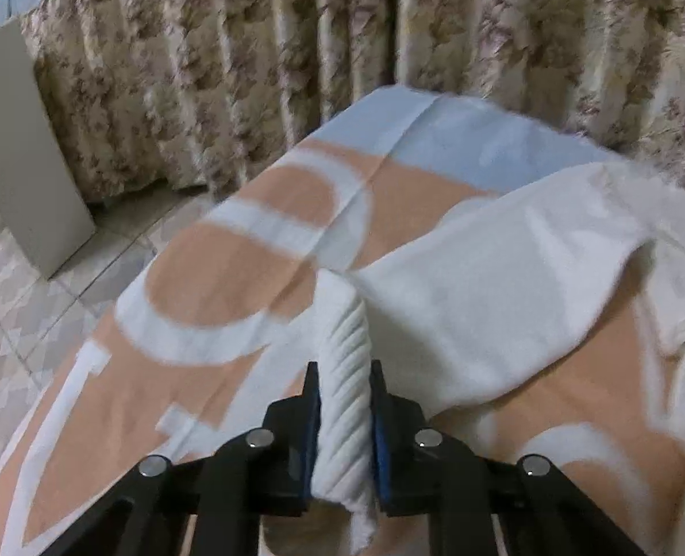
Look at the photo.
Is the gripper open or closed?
The gripper is closed on a piece of white fabric.
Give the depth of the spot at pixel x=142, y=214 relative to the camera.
Estimated at 1.221 m.
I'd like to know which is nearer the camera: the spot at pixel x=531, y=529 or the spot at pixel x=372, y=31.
The closer one is the spot at pixel x=531, y=529.
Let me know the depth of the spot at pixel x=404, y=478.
It's about 0.065 m away.
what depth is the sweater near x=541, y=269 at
It's 0.212 m away.
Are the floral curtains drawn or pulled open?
The floral curtains are drawn across.
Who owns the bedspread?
I can't tell from the photo who owns it.
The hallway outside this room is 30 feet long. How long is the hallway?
The hallway is 30 feet long.
